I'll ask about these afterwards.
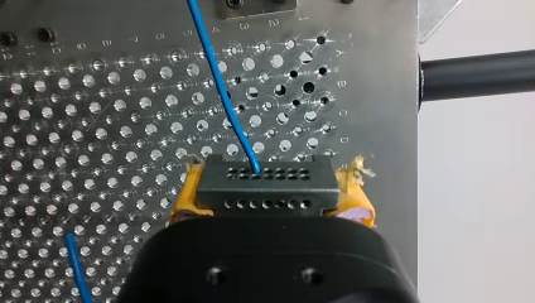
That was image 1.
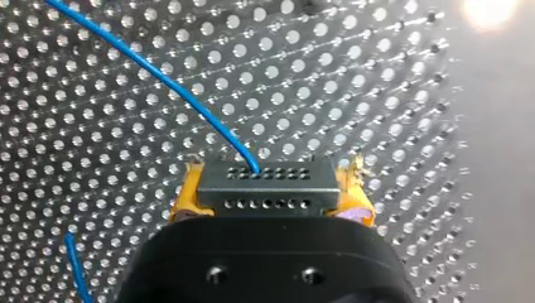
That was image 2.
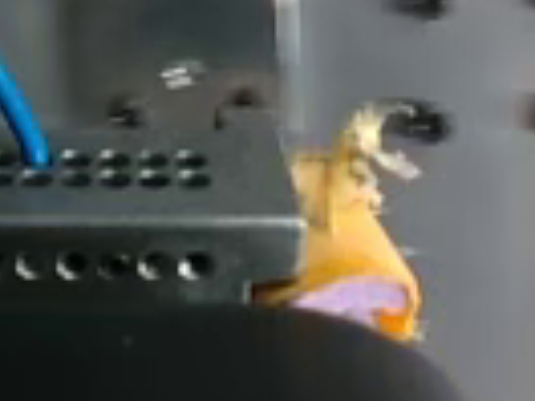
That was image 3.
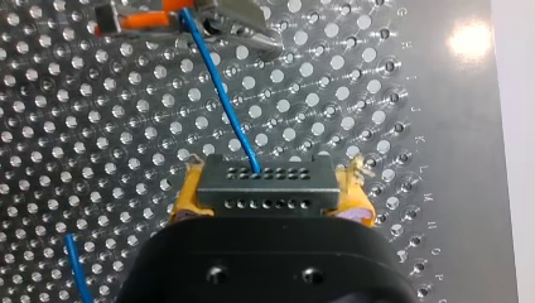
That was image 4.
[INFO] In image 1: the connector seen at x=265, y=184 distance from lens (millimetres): 117
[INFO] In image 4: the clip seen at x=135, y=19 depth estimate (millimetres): 95
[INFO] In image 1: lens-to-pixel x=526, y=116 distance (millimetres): 287
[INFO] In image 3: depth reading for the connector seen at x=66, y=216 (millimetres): 114
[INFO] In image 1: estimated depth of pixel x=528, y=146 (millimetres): 294
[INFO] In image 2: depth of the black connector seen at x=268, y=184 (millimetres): 117
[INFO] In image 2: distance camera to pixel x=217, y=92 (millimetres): 293
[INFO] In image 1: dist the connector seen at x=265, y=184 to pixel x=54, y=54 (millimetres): 241
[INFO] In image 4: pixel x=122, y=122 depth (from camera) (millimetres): 281
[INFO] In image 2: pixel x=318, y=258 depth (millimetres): 78
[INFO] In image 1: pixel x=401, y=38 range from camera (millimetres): 249
